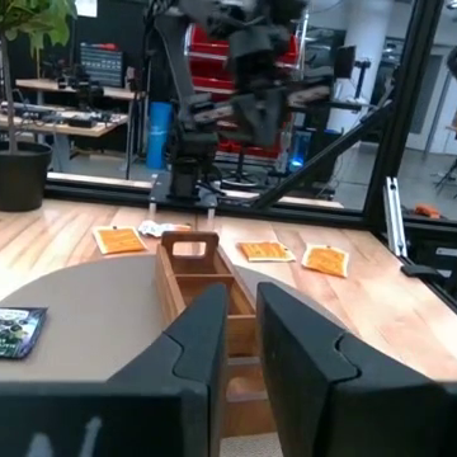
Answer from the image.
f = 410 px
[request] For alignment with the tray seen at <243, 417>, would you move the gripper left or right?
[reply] right
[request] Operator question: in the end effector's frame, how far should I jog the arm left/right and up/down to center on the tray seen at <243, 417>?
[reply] 0.017 m right, 0.173 m down
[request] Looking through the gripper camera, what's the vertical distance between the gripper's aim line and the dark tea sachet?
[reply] 0.156 m down
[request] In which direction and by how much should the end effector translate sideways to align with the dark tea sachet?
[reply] 0.194 m left
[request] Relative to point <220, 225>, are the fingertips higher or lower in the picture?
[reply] lower
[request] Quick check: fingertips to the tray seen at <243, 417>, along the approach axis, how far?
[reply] 0.138 m
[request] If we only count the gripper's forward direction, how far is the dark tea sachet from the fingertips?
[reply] 0.220 m
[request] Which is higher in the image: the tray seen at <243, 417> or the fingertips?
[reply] the fingertips
